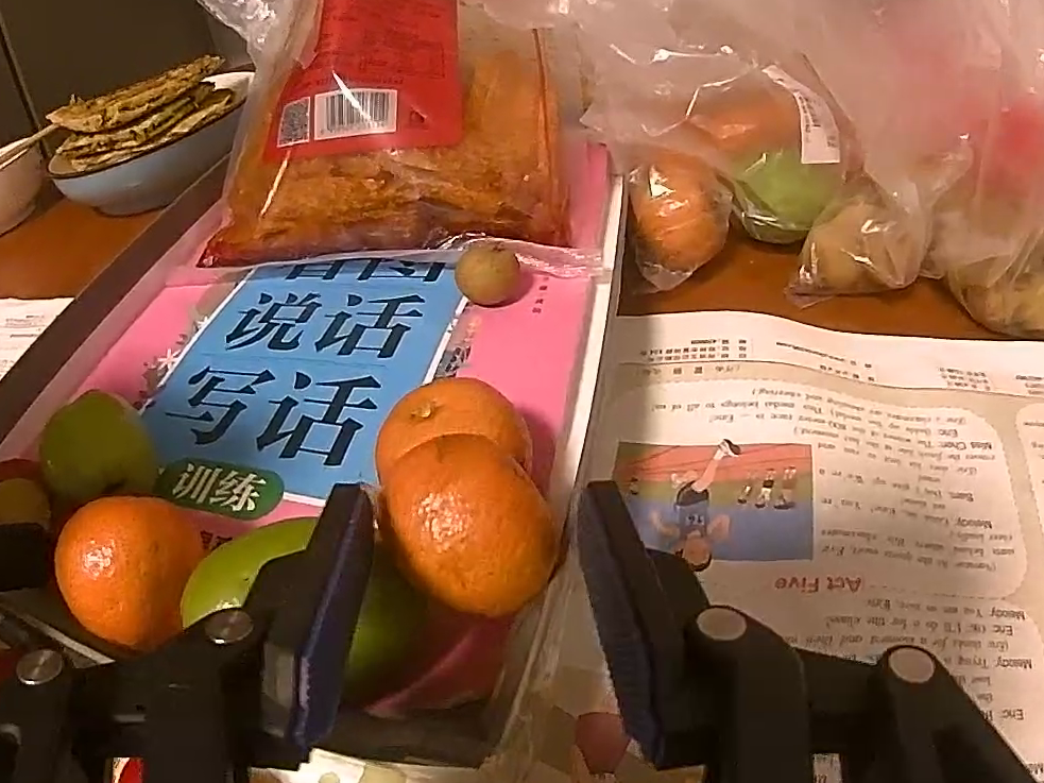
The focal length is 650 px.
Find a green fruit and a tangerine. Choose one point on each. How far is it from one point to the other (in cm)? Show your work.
Green fruit: at (95, 444), depth ~ 17.2 cm
Tangerine: at (461, 402), depth ~ 16.1 cm
Difference in the image plane ~ 11.4 cm
Depth difference = 17.2 - 16.1 = 1.1 cm
Straight-line distance = sqrt(difference in the image plane**2 + depth difference**2) = sqrt(11.4**2 + 1.1**2) = 11.5 cm
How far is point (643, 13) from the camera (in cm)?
22.0
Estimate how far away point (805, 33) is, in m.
0.19
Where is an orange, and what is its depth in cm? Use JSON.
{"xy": [124, 560], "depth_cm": 13.3}
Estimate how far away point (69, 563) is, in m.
0.13
